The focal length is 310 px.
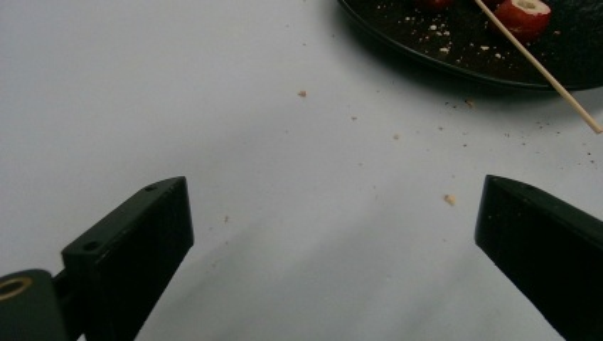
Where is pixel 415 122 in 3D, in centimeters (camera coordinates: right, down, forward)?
(6.2, -2.6, 16.7)

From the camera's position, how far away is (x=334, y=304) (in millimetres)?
111

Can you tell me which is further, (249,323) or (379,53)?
(379,53)

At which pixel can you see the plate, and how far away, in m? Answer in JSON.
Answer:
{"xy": [454, 60], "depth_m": 0.173}

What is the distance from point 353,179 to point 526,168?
90mm

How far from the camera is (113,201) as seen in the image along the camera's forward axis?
0.129m

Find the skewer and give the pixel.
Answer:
(542, 68)

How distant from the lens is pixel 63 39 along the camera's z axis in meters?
0.188

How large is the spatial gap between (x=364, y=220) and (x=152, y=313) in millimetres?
87

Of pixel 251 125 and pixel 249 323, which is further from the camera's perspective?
pixel 251 125

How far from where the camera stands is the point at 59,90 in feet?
0.536

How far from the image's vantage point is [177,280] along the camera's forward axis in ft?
0.369

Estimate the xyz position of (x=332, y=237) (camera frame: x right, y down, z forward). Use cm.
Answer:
(1.2, 2.7, 12.6)

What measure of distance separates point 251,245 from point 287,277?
1.9 cm

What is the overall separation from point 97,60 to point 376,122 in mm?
165

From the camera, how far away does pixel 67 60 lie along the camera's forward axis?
6.98 inches

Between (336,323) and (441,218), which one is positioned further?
(441,218)

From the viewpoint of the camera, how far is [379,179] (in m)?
0.144

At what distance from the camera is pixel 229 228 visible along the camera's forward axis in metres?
0.125
